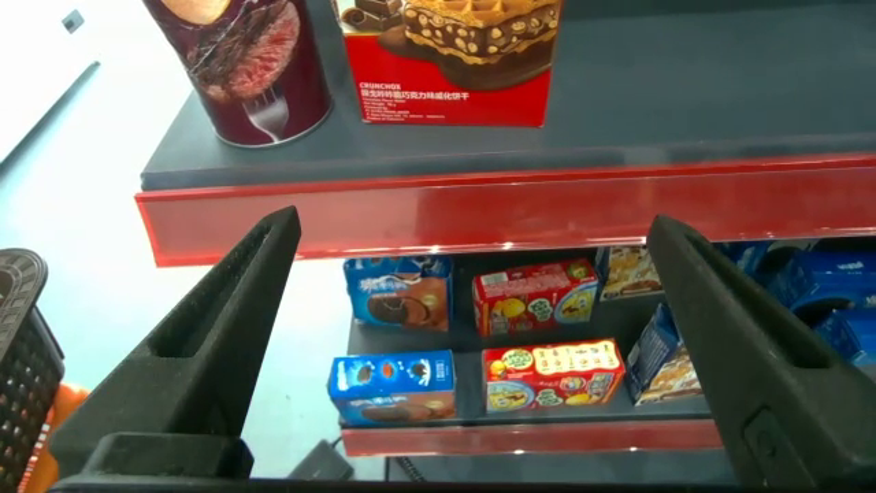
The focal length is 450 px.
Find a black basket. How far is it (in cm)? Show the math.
Pixel: (21, 341)
Edges: (32, 251), (32, 453)
Apparent size = 453 - 251 = 202 px
Real size ≈ 12.6 cm
Depth = focal length × real size / apparent size = 450 × 12.6 / 202 = 28.1 cm
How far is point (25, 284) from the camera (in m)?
0.267
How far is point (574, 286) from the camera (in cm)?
54.6
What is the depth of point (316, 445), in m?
0.983
